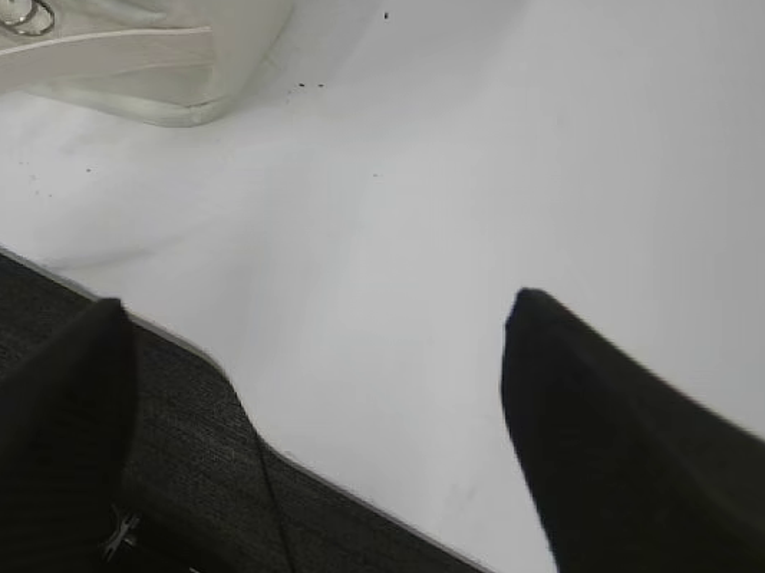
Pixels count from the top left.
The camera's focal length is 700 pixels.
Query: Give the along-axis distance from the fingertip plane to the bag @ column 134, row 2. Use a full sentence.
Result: The forward offset of the bag @ column 134, row 2 from the gripper's fingertips along the approach axis is 229 millimetres.
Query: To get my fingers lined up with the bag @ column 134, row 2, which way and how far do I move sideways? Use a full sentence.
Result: Measured sideways from the fingers, the position of the bag @ column 134, row 2 is 80 millimetres to the left.
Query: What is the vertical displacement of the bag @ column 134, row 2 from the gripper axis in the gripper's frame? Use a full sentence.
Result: Measured in the wrist cam image, the bag @ column 134, row 2's vertical distance from the end effector's aim line is 25 millimetres up.
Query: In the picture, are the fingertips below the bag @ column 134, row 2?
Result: Yes.
